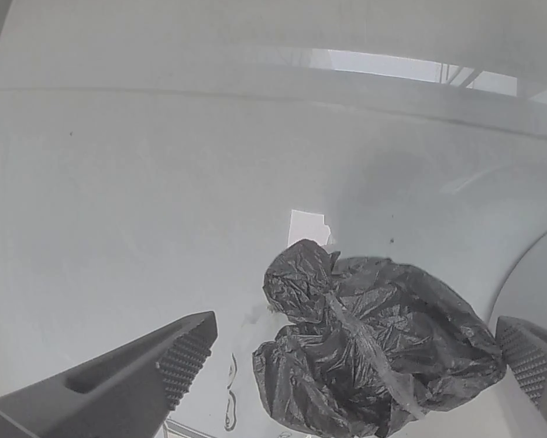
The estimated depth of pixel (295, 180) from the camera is 235 mm.
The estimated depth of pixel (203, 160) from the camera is 259 mm.
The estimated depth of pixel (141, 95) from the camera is 273 mm.
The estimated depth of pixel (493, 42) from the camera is 168 mm.
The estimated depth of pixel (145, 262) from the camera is 289 mm.
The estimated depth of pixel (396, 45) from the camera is 195 mm.
